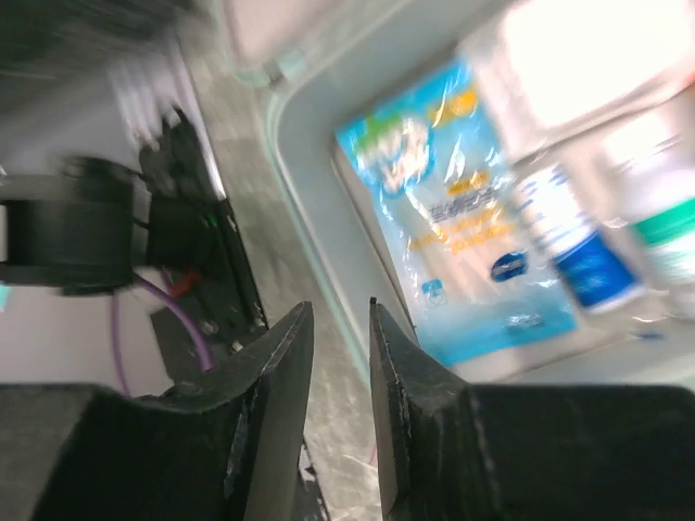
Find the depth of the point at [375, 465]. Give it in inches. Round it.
I'd say 13in.

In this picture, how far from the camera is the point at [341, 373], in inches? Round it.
13in from the camera.

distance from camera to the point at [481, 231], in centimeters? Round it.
I'd say 27cm.

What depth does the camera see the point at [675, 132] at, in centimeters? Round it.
It's about 20cm away.

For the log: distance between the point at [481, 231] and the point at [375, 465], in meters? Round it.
Straight line: 0.19m.

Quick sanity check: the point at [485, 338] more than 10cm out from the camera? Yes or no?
Yes.

